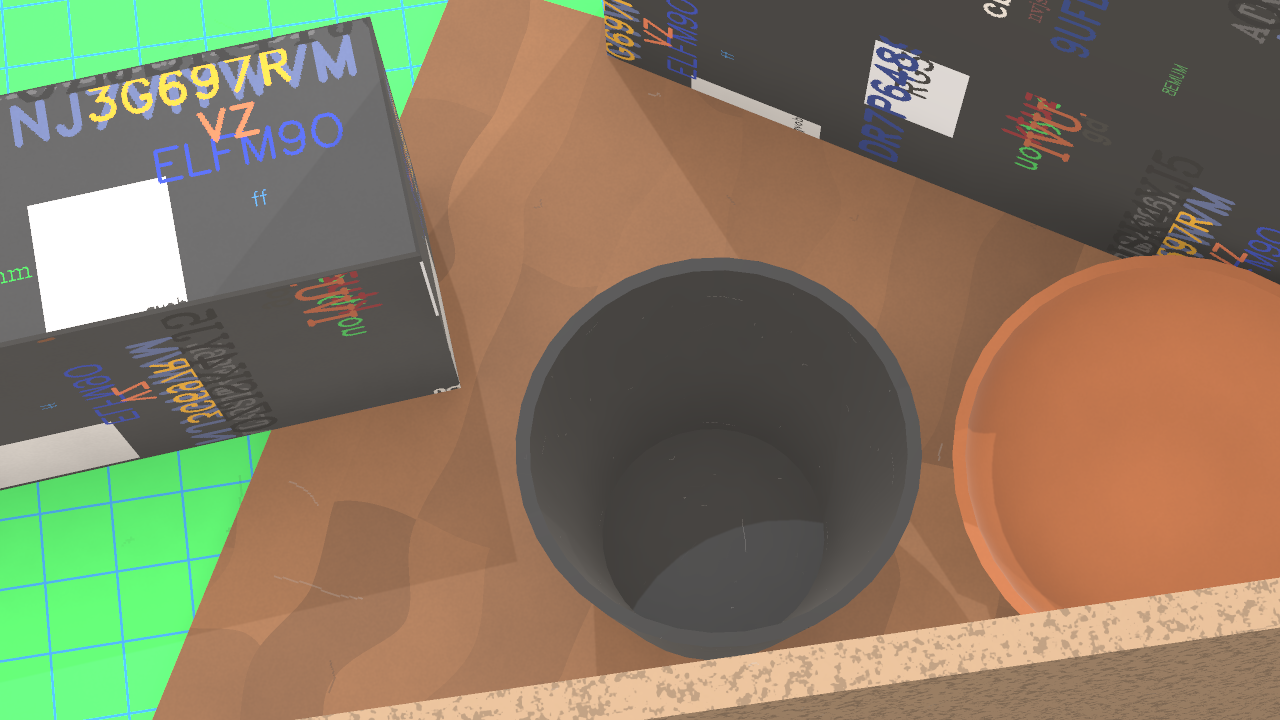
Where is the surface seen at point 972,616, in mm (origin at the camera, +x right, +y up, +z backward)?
(80, -62, -533)

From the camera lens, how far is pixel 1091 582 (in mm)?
531

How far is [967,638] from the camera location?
309 mm

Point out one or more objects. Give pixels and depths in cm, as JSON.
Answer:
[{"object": "cup", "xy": [718, 454], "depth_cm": 54.3}]

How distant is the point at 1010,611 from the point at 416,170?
7.37 inches

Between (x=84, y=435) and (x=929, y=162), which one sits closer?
(x=84, y=435)

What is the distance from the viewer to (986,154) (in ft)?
1.77

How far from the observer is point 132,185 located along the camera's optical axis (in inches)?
18.62

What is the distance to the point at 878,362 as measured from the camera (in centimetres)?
47.2

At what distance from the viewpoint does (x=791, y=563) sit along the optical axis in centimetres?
53.4

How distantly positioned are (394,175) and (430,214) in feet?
0.32

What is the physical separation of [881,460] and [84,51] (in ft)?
0.81

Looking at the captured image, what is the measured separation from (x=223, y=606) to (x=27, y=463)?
5.8 cm

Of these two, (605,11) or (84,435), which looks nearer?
(84,435)

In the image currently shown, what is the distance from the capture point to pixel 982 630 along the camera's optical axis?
310mm

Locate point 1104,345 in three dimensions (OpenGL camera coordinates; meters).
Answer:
(0.114, 0.004, -0.545)

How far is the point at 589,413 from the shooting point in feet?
1.65
